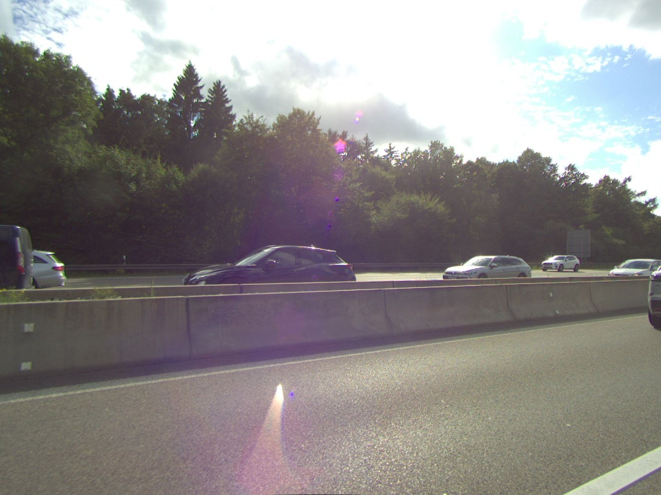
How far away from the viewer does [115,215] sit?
29.3m

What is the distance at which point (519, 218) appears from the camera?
7011 centimetres

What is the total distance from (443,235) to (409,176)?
20827mm

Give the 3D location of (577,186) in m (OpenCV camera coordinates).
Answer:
(41.53, -9.87, 69.49)

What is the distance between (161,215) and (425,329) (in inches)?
1108

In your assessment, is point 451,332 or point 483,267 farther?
point 483,267

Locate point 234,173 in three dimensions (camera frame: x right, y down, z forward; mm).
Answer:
(-8079, -5914, 33892)

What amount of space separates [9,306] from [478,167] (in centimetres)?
6940

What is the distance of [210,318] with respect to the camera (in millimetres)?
5761

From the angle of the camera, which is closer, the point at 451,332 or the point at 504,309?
the point at 451,332

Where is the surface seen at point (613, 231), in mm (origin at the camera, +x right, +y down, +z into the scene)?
(49020, -2626, 71618)

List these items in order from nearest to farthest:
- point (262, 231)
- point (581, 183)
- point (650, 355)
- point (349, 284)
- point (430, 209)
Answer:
point (650, 355), point (349, 284), point (262, 231), point (430, 209), point (581, 183)

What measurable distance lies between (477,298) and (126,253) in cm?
2821

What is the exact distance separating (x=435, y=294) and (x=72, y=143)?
109 feet

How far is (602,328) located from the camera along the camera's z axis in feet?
27.2

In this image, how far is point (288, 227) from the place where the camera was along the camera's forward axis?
37702mm

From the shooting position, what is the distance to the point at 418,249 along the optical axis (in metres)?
47.1

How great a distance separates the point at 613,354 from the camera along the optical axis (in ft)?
20.3

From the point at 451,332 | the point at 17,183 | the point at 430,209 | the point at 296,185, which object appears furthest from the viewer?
the point at 430,209

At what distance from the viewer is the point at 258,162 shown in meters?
36.0

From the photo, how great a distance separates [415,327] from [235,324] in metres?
3.46

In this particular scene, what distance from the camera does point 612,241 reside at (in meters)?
67.6

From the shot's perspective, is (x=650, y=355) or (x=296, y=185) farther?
(x=296, y=185)
